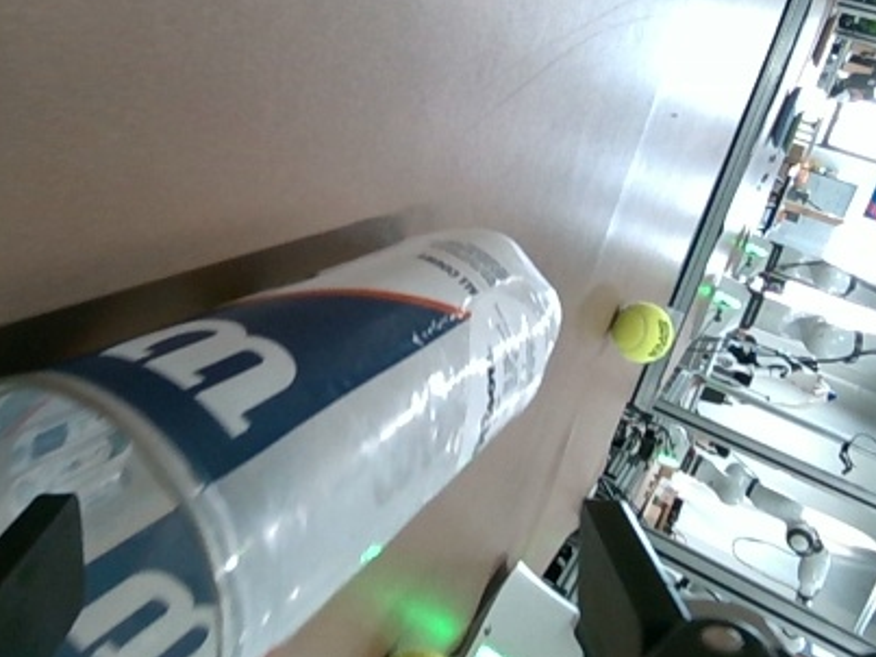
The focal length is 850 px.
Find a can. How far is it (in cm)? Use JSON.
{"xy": [248, 447], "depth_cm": 16.7}
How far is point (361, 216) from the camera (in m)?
0.309
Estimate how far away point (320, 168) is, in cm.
27.1
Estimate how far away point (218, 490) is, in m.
0.156
